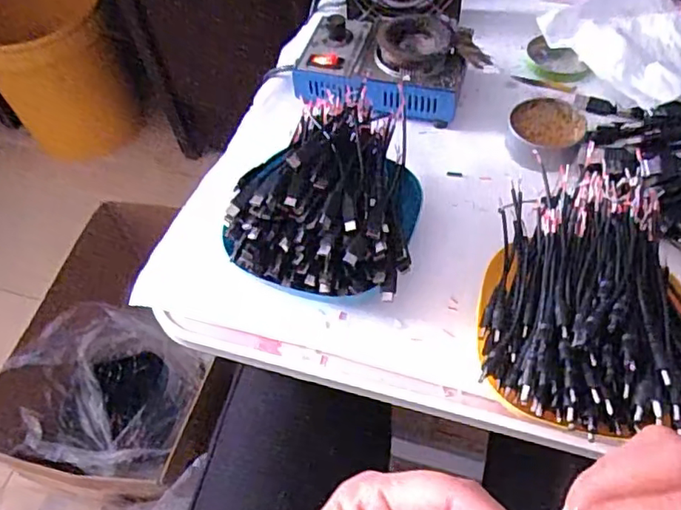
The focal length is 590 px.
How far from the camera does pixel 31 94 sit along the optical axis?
1249mm

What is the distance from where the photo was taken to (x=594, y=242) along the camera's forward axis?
382mm

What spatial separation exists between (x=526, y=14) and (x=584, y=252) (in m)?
0.331

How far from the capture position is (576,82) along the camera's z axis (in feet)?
1.807

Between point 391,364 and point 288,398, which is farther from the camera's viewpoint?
point 288,398

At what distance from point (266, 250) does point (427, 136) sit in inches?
8.19

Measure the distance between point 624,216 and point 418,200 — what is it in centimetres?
14.3

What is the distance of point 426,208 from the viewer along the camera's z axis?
0.475 m

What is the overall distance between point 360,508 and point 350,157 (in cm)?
26.5

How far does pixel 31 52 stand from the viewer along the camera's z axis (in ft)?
3.768

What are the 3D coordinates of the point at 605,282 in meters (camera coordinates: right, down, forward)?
(0.161, 0.017, 0.354)

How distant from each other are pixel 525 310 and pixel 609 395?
7.1 cm

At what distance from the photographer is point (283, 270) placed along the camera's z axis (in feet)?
1.357

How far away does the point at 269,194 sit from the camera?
0.394 meters

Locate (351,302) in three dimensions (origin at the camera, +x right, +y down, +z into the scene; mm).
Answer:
(8, 35, 431)

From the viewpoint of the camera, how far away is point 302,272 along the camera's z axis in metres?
0.411

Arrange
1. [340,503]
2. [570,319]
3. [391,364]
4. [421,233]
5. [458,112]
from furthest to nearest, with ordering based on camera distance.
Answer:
[458,112]
[421,233]
[391,364]
[570,319]
[340,503]

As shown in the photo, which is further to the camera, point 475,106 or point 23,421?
point 23,421

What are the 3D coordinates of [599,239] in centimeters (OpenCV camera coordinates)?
(17.0, -1.0, 38.3)

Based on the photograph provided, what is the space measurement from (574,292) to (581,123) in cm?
20.3

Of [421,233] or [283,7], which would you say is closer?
[421,233]

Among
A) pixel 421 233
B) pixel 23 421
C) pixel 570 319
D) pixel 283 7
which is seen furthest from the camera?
pixel 283 7

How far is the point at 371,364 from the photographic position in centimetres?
40.5
